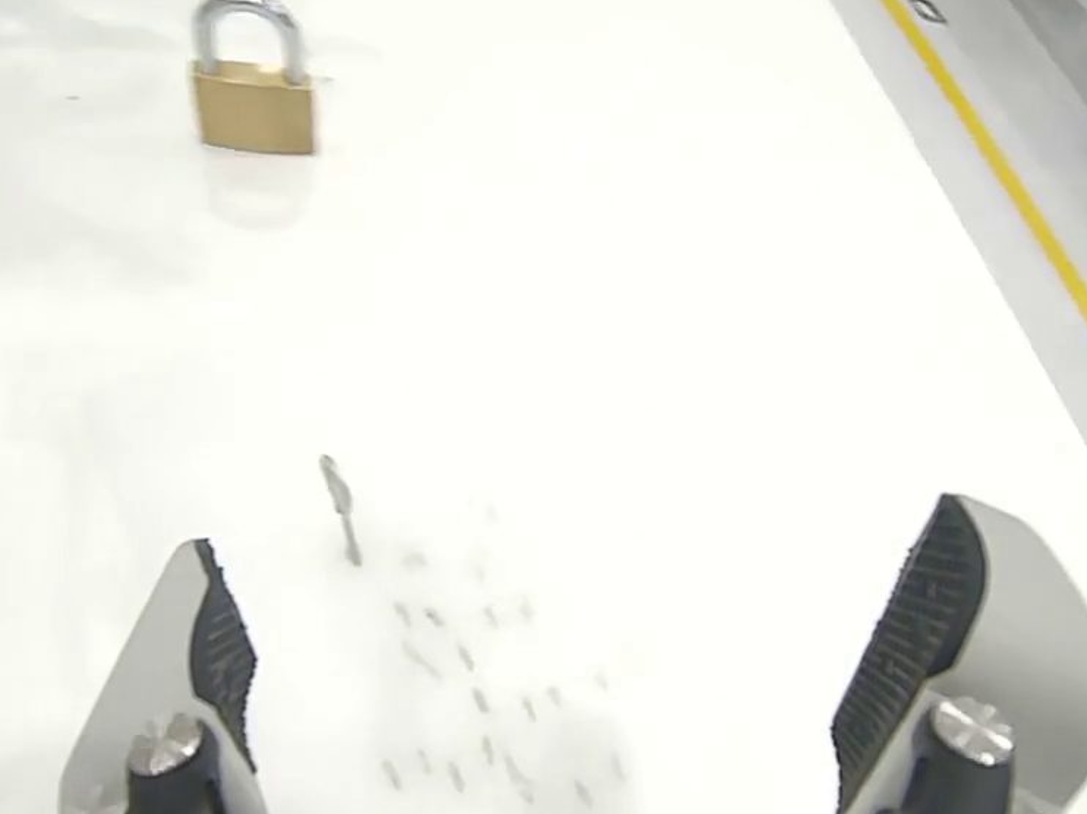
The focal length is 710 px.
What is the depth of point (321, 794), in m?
0.197
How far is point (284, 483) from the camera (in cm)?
23.2
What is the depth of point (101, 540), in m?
0.212
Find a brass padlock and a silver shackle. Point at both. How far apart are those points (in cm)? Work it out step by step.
Brass padlock: pixel (258, 109), depth ≈ 27.2 cm
Silver shackle: pixel (232, 2), depth ≈ 25.5 cm
Offset across the image ≈ 3.3 cm
Depth offset = 27.2 - 25.5 = 1.7 cm
Straight-line distance = sqrt(offset across the image^2 + depth offset^2) = sqrt(3.3^2 + 1.7^2) = 3.7 cm
